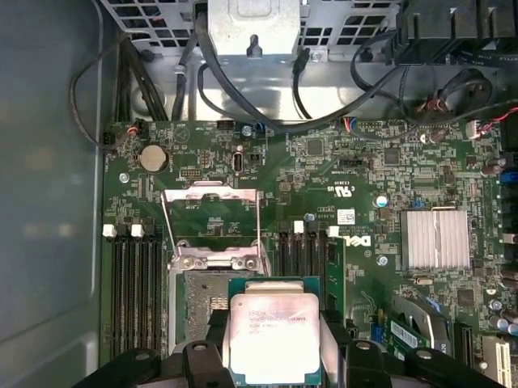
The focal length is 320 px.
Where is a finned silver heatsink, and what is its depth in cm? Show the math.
Position in the image: (435, 236)
Endpoints: (402, 240), (469, 238)
Size in the image = sqrt((469 - 402)^2 + (240 - 238)^2) = 67 px
Physical size ≈ 4.6 cm
Depth = focal length * physical size / size in the image = 320 * 4.6 / 67 = 22.0 cm
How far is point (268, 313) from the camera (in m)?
0.15
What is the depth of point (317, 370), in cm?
15.5
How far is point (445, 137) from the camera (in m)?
0.24
